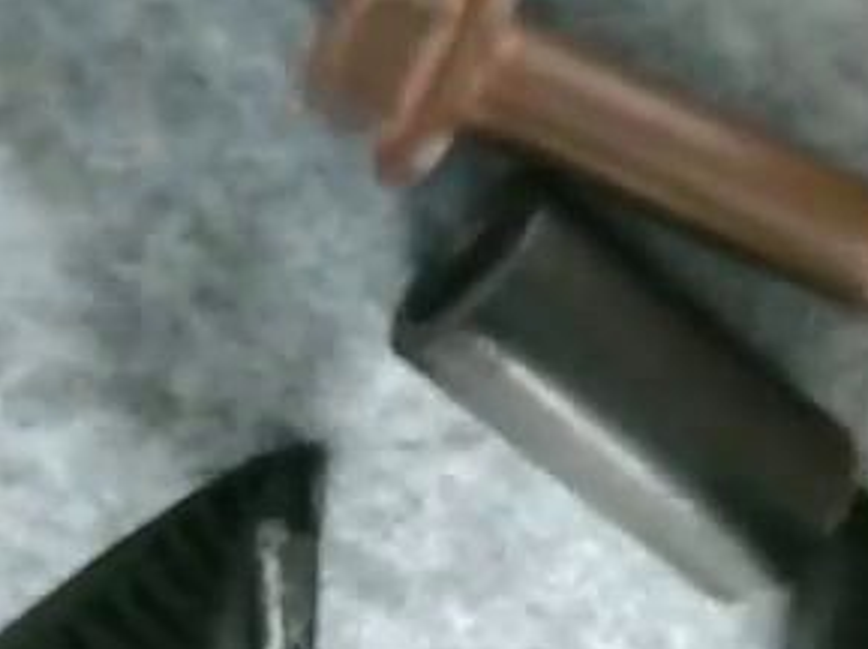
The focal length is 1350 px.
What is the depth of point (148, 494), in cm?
10.9
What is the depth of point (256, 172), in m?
0.098
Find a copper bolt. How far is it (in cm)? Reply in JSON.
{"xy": [743, 190], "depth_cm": 9.2}
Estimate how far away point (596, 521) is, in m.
0.109
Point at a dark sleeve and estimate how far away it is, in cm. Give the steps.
Position in the image: (623, 386)
Endpoints: (446, 244), (825, 549)
Span in the image = sqrt((825 - 446)^2 + (549 - 244)^2) = 486 px
Actual span: about 3.6 cm
Distance from the camera = focal length * actual span / span in the image = 1350 * 3.6 / 486 = 10.0 cm
